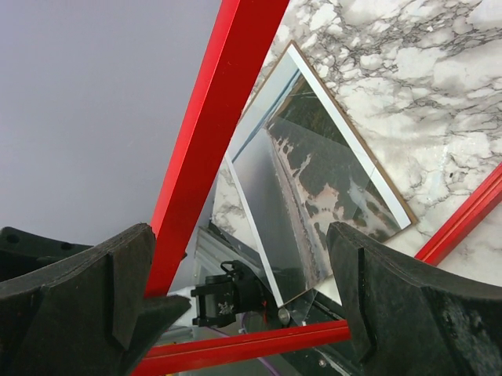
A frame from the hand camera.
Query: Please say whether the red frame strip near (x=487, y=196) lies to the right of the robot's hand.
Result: Yes.
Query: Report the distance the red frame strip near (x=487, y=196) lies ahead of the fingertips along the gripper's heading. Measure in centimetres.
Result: Approximately 11.6 cm.
